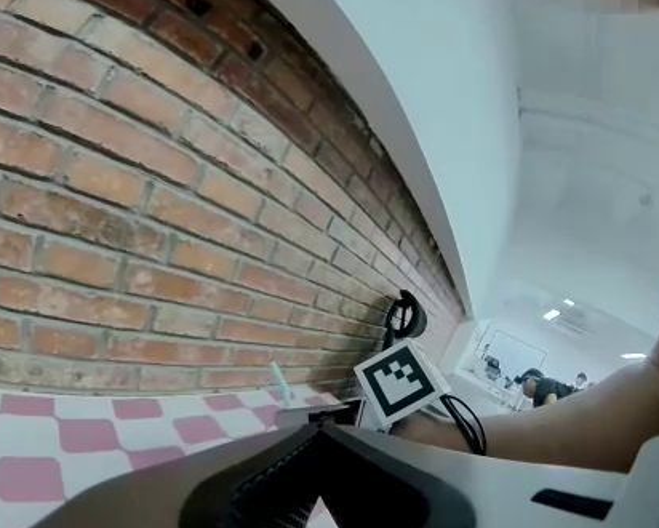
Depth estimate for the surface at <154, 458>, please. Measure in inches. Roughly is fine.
Approximately 9 inches
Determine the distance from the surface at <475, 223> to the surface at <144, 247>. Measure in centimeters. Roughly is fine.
Approximately 127 centimeters
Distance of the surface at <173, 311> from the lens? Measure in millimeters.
Approximately 350 millimeters
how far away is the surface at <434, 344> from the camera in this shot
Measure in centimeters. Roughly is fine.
Approximately 192 centimeters
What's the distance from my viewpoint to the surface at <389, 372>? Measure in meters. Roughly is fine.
Approximately 0.21 meters
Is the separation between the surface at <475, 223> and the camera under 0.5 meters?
Nope
